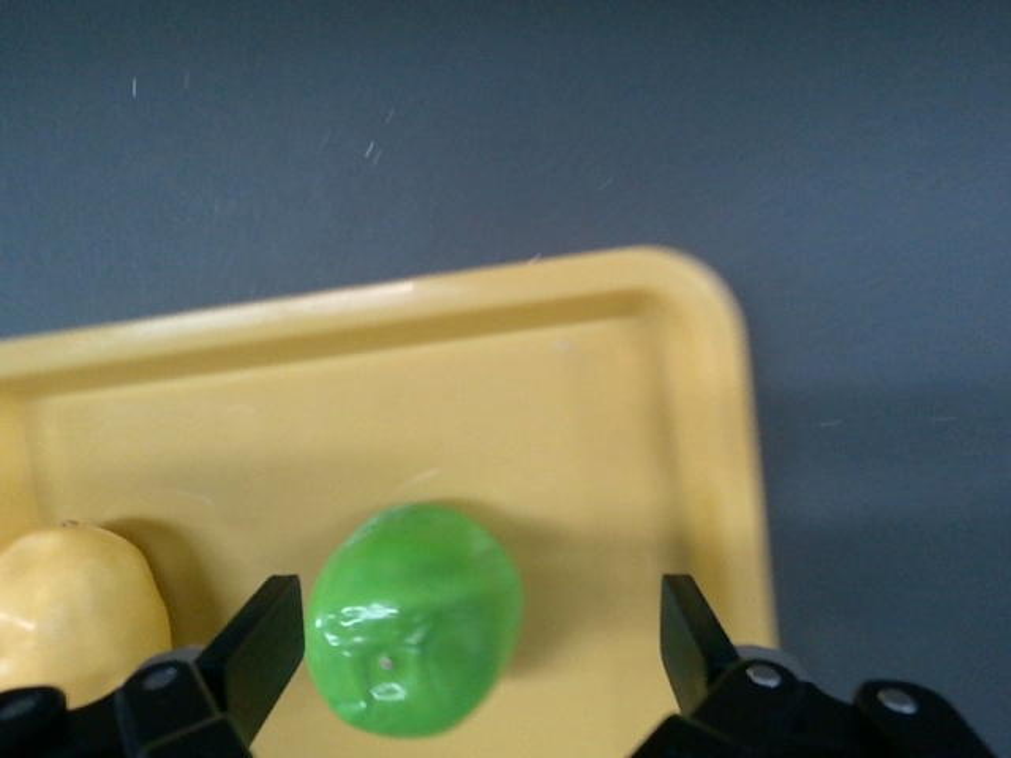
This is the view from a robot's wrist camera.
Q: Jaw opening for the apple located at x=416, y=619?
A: 6.9 centimetres
